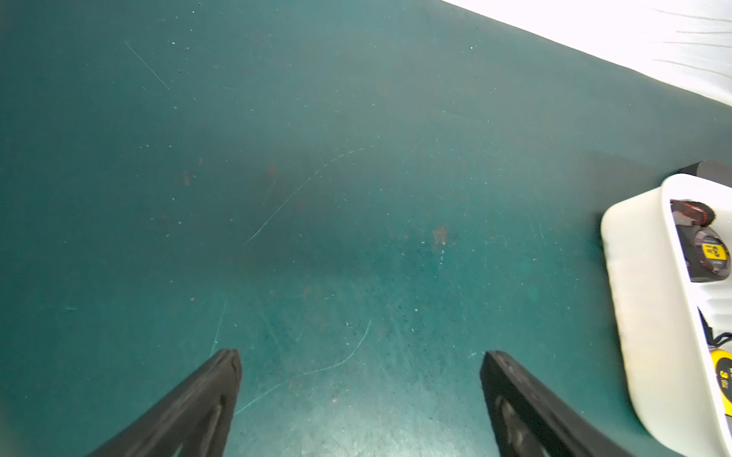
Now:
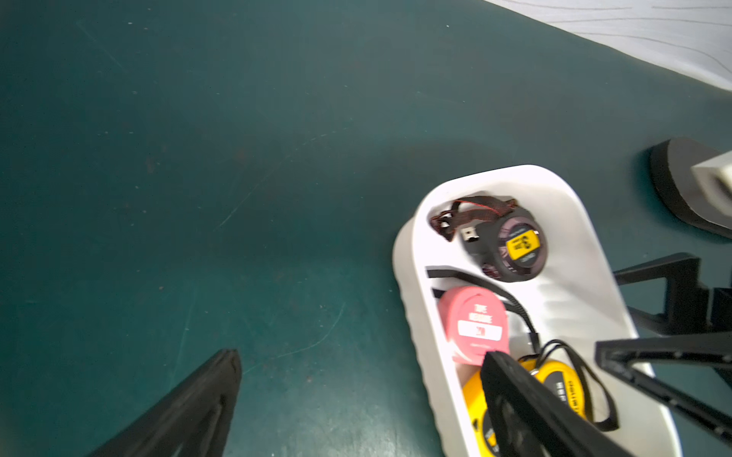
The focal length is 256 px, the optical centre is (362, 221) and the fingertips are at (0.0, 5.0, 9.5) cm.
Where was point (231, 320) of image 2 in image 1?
[259, 335]
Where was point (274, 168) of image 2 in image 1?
[304, 183]
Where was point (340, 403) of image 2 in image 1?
[365, 426]
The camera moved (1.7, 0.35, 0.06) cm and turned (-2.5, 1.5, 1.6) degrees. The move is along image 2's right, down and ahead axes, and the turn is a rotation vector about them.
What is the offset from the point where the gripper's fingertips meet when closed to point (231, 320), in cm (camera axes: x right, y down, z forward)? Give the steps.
In image 1: (259, 335)
Lens distortion: small
Corrected for the turn = (259, 335) rotated by (2.5, -1.5, -1.6) degrees = (256, 326)
Shift in x = 256 − 231 = 25 px
Pixels from centre = 256 − 362 = -106 px
Depth = (focal length × move right − pixels from centre × move ahead) ÷ shift = (256 × 1.7 − (-106) × 0.06) ÷ 25 = (435.2 − (-6.36)) ÷ 25 = 441.56 ÷ 25 = 17.7 cm
Right of the camera ≈ -9.1 cm
Down from the camera ≈ 6.4 cm
Offset = (right, down, depth) − fingertips = (-9.1, 6.4, 17.7) − (0.0, 5.0, 9.5) = (-9.1, 1.4, 8.2) cm
Between the fingers? no
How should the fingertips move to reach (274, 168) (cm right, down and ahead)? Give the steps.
In image 1: (304, 183)
Lens distortion: small
Corrected for the turn = (304, 183) rotated by (2.5, -1.5, -1.6) degrees = (295, 173)
Shift in x = 295 − 274 = 21 px
Pixels from centre = 295 − 362 = -67 px
Depth = (focal length × move right − pixels from centre × move ahead) ÷ shift = (256 × 1.7 − (-67) × 0.06) ÷ 21 = (435.2 − (-4.02)) ÷ 21 = 439.22 ÷ 21 = 20.9 cm
Right of the camera ≈ -7.2 cm
Down from the camera ≈ -4.0 cm
Offset = (right, down, depth) − fingertips = (-7.2, -4.0, 20.9) − (0.0, 5.0, 9.5) = (-7.2, -9.0, 11.4) cm
Between the fingers? no
